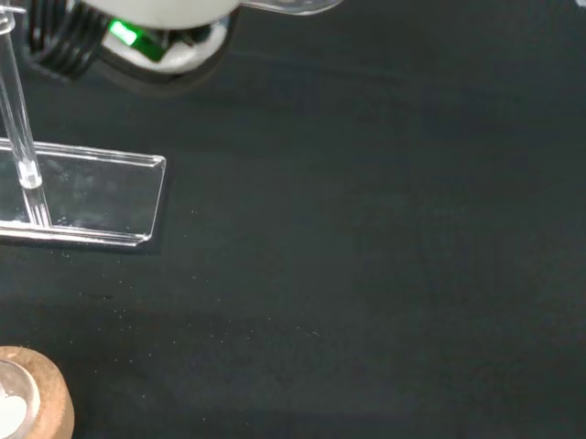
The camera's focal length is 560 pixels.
<question>How far from the camera would you say the spot at [408, 292] is?
(A) 0.644m
(B) 0.453m</question>
<answer>B</answer>
<question>How far from the camera would you say the spot at [453, 92] is?
(A) 0.217m
(B) 0.124m
(C) 0.378m
(D) 0.660m</question>
<answer>D</answer>
<question>How far from the camera would you say the spot at [277, 141] is?
(A) 0.258m
(B) 0.555m
(C) 1.191m</question>
<answer>B</answer>
<question>How far from the camera would you say the spot at [27, 230] is?
(A) 0.215m
(B) 0.436m
(C) 0.106m
(D) 0.053m</question>
<answer>B</answer>
<question>How far from the camera would you say the spot at [525, 116] is?
(A) 0.407m
(B) 0.649m
(C) 0.256m
(D) 1.033m</question>
<answer>B</answer>
<question>How far from the camera would you say the spot at [128, 193] is?
(A) 0.478m
(B) 0.921m</question>
<answer>A</answer>
<question>The spot at [363, 193] closer than 0.4m to the lens?
(A) No
(B) Yes</question>
<answer>A</answer>
<question>So how far is the spot at [277, 141] from the spot at [27, 230]?
(A) 0.377m
(B) 0.240m
(C) 0.594m
(D) 0.935m</question>
<answer>B</answer>
